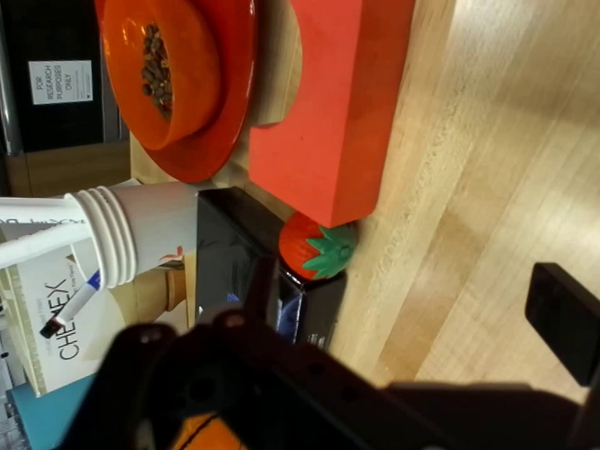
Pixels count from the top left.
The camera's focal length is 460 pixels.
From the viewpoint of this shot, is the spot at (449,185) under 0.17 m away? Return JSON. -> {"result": false}
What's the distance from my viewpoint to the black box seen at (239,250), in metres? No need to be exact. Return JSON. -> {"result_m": 0.34}
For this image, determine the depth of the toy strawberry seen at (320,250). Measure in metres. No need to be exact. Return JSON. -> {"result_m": 0.26}
